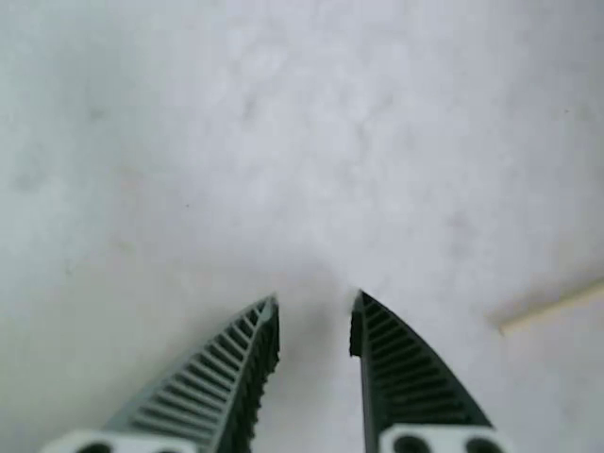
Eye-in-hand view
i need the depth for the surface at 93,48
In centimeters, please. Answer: 16.0 centimeters.
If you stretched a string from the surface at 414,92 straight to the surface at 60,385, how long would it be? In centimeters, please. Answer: Close to 15.3 centimeters.
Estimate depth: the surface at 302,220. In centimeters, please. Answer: The camera is 14.2 centimeters from the surface at 302,220.
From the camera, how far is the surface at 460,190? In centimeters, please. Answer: 14.0 centimeters or so.
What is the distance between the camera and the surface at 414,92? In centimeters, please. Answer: Looks like 14.7 centimeters.
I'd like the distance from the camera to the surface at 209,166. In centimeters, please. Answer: Estimated at 14.8 centimeters.
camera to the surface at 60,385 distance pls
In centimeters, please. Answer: Around 13.9 centimeters.
